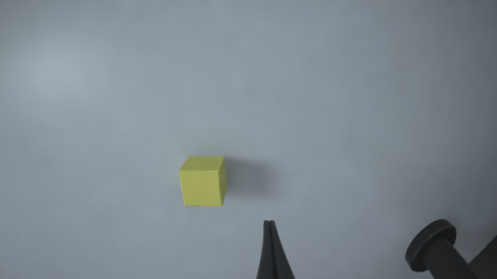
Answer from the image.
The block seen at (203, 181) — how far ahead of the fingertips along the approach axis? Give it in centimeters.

about 5.7 cm

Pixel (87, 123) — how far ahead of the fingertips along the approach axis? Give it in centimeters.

about 9.4 cm

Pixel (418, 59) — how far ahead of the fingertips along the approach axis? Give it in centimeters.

about 9.4 cm

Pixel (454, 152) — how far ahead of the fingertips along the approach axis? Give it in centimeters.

about 9.0 cm

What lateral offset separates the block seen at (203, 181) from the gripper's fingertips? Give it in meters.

left by 0.050 m

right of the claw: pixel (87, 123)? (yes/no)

no

